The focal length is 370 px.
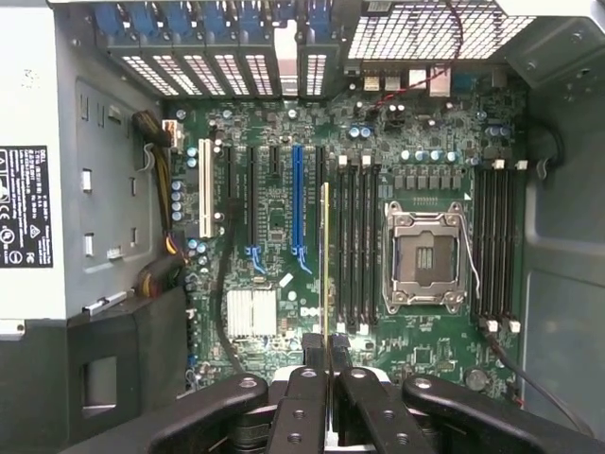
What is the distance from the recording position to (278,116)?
335 millimetres

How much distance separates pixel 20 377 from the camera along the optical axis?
0.198 metres

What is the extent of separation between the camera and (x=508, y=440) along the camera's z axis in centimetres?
8.1

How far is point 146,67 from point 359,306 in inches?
10.14

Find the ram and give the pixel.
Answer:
(327, 255)

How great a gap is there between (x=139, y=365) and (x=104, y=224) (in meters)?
0.092

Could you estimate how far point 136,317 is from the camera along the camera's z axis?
0.231 meters

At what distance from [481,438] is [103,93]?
0.869 feet

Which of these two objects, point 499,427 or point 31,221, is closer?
point 499,427

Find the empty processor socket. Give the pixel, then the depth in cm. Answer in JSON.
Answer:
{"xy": [425, 257], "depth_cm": 33.8}

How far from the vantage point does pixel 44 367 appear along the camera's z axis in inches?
7.78

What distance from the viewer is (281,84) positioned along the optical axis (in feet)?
0.979

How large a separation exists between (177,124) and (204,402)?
0.911ft

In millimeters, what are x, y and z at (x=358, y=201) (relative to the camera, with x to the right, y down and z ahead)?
(52, -27, 336)

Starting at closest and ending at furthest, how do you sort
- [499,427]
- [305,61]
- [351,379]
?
[499,427]
[351,379]
[305,61]

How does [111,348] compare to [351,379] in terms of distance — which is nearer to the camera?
[351,379]

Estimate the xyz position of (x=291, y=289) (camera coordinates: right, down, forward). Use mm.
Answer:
(-9, 54, 343)

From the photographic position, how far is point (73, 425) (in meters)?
0.202

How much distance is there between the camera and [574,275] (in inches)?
11.00
